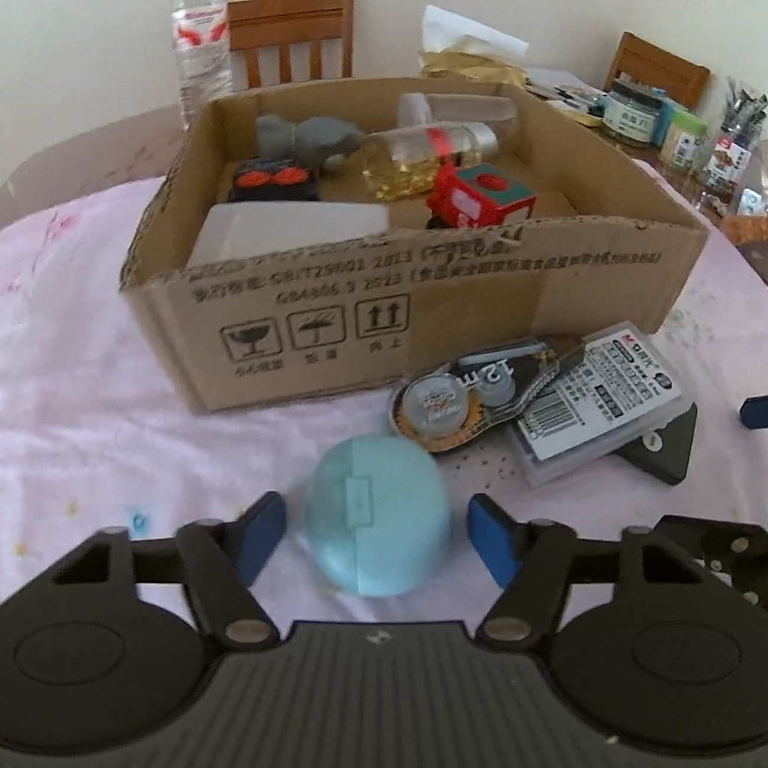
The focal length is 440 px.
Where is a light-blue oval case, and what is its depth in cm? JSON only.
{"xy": [377, 514], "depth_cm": 13.5}
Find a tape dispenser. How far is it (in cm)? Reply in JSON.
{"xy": [460, 402], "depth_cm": 17.0}
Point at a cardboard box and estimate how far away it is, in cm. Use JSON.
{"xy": [383, 307], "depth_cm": 15.5}
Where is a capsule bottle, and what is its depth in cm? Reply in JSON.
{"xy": [425, 156], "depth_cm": 23.7}
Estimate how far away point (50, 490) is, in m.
0.157
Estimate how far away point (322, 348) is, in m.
0.165
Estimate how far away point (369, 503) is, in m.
0.136
